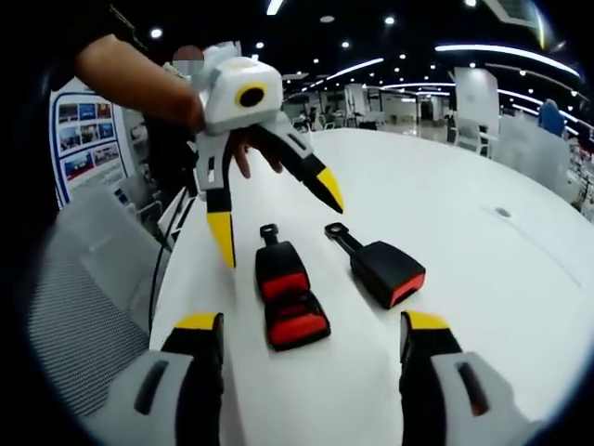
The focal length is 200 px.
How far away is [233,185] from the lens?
559 mm

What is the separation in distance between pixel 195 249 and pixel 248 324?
0.614ft

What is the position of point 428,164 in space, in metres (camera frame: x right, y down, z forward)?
(0.390, -0.194, 0.500)

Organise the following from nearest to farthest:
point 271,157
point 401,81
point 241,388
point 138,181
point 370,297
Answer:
point 241,388 → point 370,297 → point 271,157 → point 138,181 → point 401,81

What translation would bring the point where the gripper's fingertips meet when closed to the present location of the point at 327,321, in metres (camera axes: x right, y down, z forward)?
(0.014, 0.013, 0.016)

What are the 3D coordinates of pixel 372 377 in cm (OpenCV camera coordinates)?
(5.2, 11.5, 10.9)

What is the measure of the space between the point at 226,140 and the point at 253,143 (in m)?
0.039

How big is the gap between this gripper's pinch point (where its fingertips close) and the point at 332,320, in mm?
49

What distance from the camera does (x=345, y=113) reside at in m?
4.675

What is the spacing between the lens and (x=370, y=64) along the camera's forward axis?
394.7 cm

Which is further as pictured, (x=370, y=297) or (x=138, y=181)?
(x=138, y=181)

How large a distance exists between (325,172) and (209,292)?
19.1 cm

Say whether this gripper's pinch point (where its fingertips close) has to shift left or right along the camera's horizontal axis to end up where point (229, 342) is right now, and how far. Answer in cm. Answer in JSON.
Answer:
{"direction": "left", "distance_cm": 7.4}

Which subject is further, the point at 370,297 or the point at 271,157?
the point at 271,157

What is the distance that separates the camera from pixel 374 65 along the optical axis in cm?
401.9

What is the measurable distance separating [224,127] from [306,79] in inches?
253.17

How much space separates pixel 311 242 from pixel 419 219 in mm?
176

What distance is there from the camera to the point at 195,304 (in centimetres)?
19.3

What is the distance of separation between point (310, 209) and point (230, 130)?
0.691ft

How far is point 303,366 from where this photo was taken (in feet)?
0.419

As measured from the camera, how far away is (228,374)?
0.401 ft

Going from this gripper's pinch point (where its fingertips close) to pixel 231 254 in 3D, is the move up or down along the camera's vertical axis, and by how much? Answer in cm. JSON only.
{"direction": "up", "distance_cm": 3.8}

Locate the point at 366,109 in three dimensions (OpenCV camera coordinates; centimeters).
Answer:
(185.4, -350.1, 484.3)

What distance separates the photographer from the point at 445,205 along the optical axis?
0.293 m

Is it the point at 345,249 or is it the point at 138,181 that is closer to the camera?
the point at 345,249

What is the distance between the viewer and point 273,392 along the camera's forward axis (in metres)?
0.109

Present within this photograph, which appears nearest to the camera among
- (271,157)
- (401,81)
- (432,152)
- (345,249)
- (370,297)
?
(370,297)
